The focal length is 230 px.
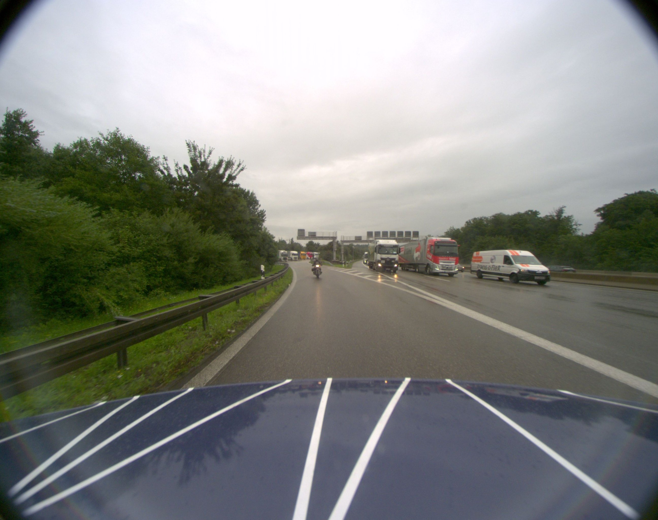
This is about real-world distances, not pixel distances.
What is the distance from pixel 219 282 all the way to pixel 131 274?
30.6 feet

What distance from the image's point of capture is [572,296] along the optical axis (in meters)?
10.9

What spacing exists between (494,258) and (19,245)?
2529 cm

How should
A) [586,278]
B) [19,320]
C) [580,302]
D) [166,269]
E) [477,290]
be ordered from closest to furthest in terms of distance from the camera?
[19,320] → [580,302] → [166,269] → [477,290] → [586,278]

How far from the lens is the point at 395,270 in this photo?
1058 inches

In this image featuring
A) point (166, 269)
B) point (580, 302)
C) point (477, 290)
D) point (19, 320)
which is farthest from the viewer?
point (477, 290)

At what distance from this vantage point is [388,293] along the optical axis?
1076 cm

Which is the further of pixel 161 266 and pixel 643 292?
pixel 643 292

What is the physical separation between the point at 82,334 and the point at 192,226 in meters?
8.90

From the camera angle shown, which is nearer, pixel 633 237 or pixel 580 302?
pixel 580 302

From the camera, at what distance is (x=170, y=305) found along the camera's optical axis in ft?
29.0

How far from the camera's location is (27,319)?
6063mm

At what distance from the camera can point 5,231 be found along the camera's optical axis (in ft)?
15.5

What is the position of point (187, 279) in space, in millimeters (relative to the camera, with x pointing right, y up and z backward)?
(-8188, -952, -13271)

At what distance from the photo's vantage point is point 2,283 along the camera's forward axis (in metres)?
5.16

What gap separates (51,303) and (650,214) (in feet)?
354

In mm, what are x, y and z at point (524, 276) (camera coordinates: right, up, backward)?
(13612, -960, -16174)

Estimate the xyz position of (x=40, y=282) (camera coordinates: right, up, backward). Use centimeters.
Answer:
(-830, -57, -663)

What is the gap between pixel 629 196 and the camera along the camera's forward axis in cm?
7035

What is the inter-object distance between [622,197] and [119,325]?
117 meters

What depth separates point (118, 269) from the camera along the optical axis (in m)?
9.50

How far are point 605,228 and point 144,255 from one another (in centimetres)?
10841

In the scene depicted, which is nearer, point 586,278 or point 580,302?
point 580,302
